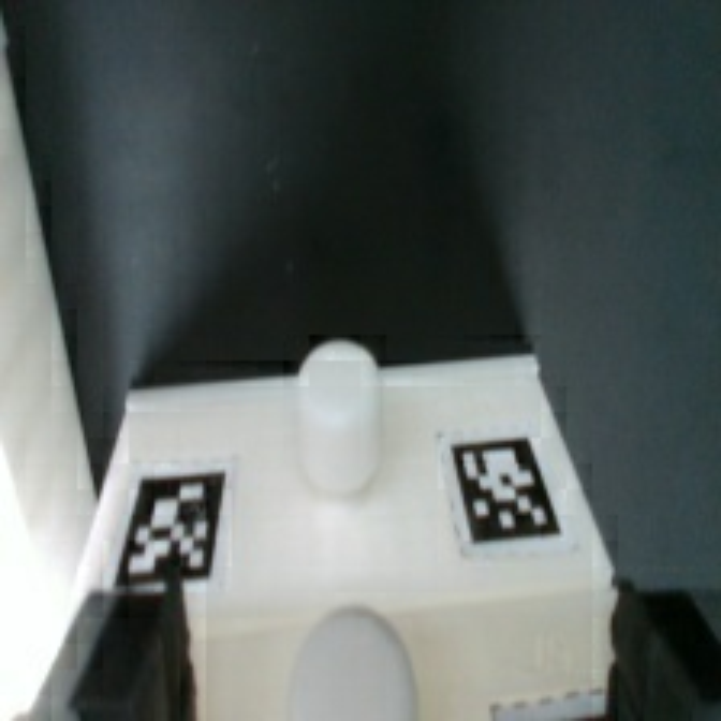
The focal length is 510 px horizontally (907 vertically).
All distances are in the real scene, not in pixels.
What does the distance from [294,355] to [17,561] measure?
0.07m

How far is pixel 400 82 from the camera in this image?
0.385 ft

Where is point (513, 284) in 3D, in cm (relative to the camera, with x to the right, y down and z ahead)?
(3.9, -1.0, 13.5)

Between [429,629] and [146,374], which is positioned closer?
[429,629]

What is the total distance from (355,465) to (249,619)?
1.07 inches

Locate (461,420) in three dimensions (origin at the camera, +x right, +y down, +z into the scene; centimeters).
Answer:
(2.4, 0.9, 12.6)

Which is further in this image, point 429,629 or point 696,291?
point 696,291

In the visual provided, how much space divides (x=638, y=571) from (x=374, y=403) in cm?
11.5

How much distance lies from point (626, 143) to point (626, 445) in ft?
0.18

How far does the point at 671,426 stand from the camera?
15.4cm

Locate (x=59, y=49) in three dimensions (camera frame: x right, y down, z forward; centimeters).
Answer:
(-6.6, -3.7, 10.9)

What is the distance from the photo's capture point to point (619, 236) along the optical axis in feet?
0.44

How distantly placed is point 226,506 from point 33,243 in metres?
0.06

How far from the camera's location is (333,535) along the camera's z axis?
0.11m

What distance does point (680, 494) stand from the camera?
162 millimetres

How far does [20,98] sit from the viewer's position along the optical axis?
111mm

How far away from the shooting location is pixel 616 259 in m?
0.14

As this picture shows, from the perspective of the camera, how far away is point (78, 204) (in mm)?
119

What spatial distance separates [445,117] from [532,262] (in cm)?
3.3

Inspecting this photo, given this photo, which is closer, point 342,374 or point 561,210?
point 342,374

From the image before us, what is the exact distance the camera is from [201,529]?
0.11 meters
